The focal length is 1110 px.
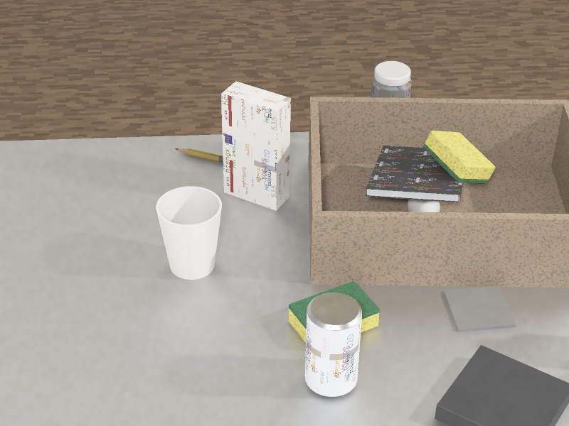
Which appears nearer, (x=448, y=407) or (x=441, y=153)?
(x=448, y=407)

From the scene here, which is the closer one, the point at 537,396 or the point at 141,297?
the point at 537,396

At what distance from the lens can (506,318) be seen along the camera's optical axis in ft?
4.87

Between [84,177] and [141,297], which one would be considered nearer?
[141,297]

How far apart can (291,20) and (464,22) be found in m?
0.62

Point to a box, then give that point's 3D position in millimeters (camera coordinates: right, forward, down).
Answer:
(256, 145), at (-41, 1619, -99)

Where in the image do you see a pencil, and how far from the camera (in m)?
[202,155], 1.774 m

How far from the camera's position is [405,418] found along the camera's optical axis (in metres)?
1.35

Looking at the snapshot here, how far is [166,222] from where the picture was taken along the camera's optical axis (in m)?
1.48

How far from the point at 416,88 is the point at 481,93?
0.21 metres

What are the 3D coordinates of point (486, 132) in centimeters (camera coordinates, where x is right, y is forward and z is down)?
(31.6, 172.8, -12.6)

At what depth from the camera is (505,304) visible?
1.51 meters

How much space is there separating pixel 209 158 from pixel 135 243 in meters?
0.23

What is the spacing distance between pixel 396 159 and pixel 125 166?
432mm

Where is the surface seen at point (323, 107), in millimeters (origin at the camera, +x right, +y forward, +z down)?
(61, 1702, -162)

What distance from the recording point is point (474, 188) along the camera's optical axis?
5.637 feet

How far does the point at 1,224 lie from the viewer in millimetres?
1641

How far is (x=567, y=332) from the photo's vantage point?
147.0 centimetres

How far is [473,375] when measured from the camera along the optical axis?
1.37 metres
